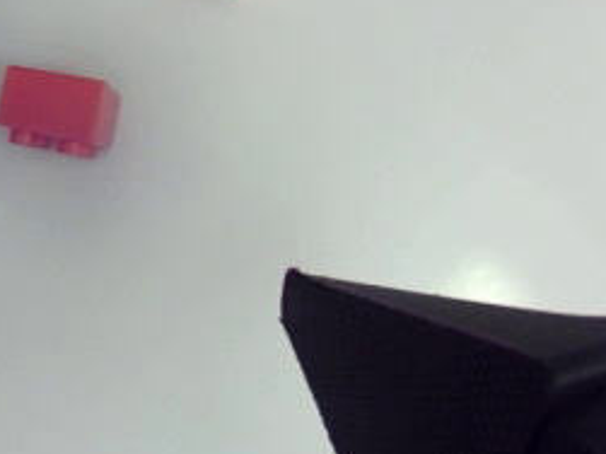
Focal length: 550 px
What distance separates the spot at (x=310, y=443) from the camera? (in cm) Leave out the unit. 20.1
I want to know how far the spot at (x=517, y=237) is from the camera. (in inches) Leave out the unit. 8.2
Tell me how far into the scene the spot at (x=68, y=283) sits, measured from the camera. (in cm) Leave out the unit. 17.9
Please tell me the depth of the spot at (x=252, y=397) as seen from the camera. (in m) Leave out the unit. 0.195
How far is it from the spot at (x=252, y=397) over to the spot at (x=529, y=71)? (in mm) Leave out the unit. 163
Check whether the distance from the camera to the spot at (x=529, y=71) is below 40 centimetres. yes
